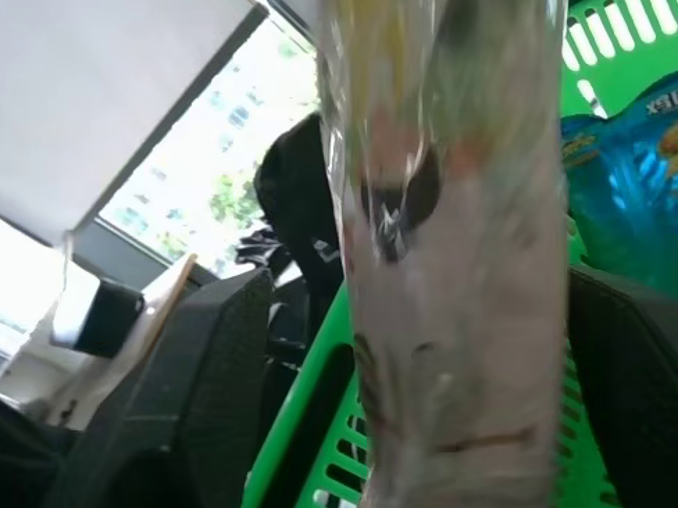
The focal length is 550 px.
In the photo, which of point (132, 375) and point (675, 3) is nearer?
point (132, 375)

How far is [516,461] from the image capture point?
7.2cm

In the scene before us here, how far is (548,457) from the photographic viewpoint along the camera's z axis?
7.2 cm

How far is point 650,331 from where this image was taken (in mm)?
70

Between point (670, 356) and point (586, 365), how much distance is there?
2.1cm

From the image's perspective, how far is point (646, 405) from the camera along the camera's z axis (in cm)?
6.9

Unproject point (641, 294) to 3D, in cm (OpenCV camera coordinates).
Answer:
(4.4, 0.6, 7.7)

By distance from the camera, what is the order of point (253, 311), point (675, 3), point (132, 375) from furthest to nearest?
point (675, 3)
point (253, 311)
point (132, 375)

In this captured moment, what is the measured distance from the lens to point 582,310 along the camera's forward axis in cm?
8.6

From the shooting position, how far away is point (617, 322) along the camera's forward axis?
76 mm

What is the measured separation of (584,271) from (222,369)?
0.060m

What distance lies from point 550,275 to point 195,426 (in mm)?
48

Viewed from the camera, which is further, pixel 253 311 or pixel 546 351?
pixel 253 311

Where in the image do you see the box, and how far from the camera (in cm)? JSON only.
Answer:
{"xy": [457, 335], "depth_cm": 7.1}

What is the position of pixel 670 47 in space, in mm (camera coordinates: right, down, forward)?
(184, -115, 293)

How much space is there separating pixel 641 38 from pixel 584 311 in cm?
28.1

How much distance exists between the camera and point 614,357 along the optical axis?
0.077 metres

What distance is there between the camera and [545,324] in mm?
71
